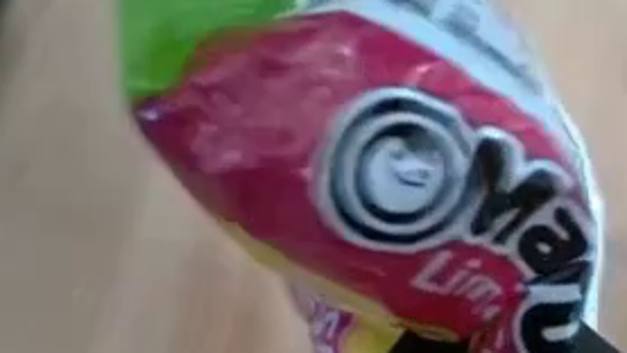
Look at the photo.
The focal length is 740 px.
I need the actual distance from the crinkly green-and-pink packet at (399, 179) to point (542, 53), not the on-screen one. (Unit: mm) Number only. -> 240
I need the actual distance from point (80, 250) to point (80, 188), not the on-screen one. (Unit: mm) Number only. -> 17
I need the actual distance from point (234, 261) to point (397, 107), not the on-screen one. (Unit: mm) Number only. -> 147
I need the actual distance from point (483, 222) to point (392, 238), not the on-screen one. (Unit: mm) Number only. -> 9
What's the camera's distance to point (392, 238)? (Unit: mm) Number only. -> 74
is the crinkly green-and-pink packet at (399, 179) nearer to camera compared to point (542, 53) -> yes
